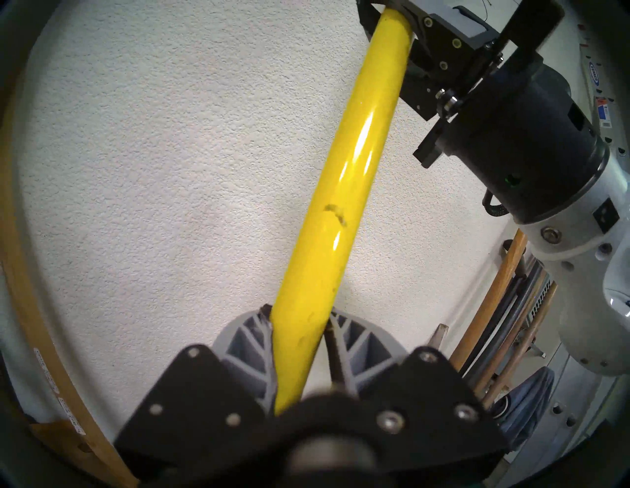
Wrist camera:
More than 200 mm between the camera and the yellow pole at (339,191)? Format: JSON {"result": false}
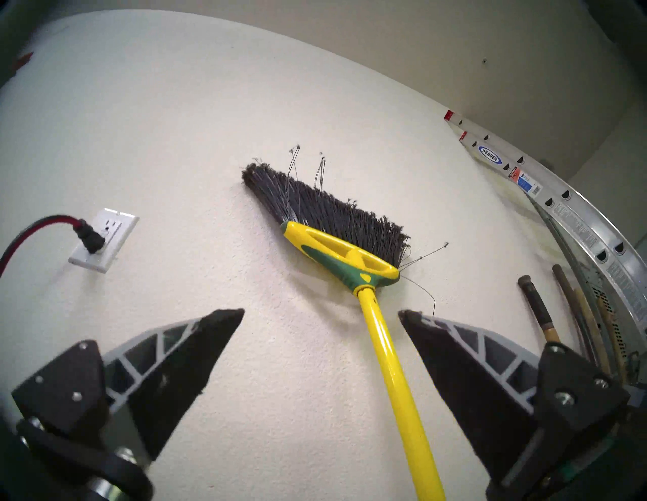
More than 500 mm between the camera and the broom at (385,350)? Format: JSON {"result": false}
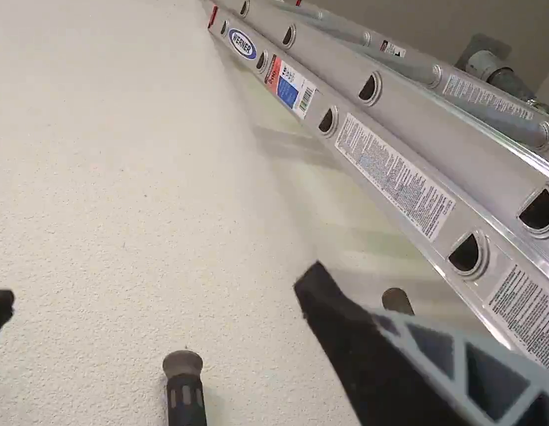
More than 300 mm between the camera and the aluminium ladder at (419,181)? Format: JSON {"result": true}
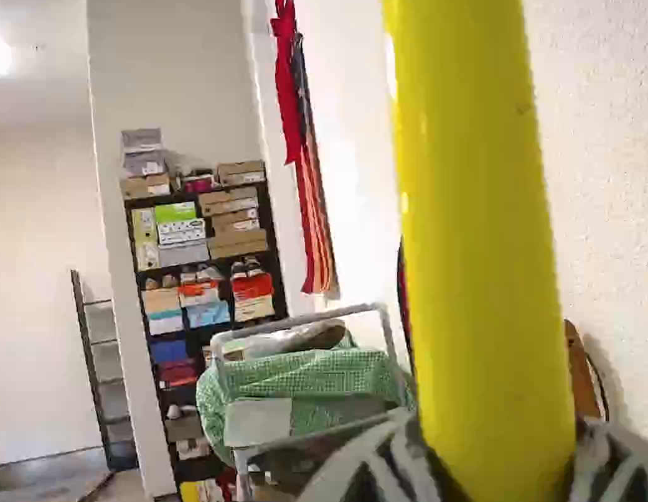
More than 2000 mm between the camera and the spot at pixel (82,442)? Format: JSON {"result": true}
